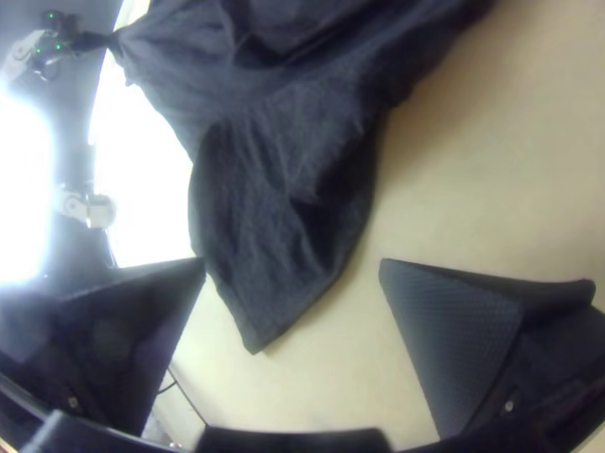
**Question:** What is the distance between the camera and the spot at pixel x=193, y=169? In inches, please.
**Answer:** 9.3 inches

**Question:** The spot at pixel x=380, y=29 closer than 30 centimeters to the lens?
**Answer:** yep

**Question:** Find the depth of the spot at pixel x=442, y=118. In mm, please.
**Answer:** 123 millimeters

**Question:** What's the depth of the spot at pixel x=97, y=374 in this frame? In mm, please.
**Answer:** 49 millimeters

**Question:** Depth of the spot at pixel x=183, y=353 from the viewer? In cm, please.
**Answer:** 35.1 centimeters

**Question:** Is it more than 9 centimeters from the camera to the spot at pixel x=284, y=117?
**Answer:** yep

